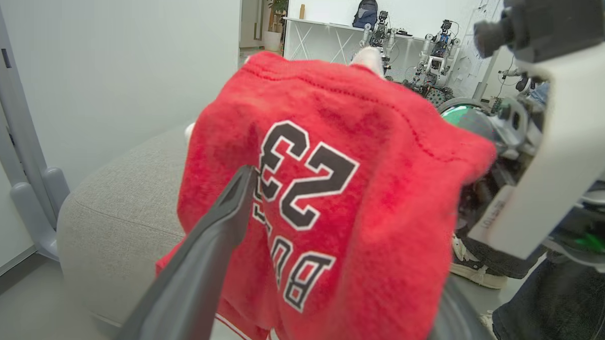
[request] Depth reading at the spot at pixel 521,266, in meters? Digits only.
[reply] 0.663
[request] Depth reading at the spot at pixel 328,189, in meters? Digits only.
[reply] 0.087
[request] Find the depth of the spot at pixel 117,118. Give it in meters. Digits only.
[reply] 0.697
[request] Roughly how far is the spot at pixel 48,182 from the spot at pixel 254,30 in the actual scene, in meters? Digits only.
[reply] 4.291
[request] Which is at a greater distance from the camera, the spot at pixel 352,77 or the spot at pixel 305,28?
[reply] spot at pixel 305,28
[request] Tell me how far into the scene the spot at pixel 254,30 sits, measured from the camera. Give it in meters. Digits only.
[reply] 4.088
